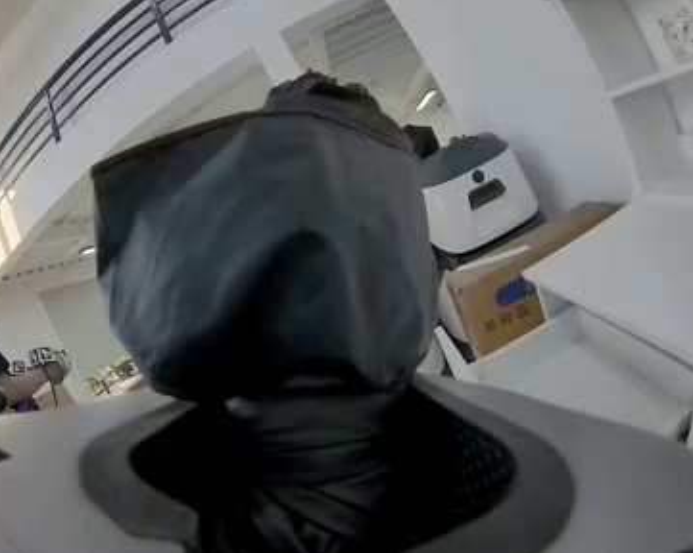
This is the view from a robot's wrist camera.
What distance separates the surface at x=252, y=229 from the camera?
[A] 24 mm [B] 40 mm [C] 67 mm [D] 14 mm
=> C
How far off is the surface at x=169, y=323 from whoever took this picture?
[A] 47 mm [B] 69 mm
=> B
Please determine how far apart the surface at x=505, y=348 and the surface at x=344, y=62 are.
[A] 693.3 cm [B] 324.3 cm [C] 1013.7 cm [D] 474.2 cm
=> B
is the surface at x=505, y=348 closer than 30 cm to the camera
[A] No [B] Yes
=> A
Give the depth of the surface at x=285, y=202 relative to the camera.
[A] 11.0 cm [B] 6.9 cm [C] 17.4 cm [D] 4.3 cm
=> B
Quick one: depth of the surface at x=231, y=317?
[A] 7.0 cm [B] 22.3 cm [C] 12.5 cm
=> A
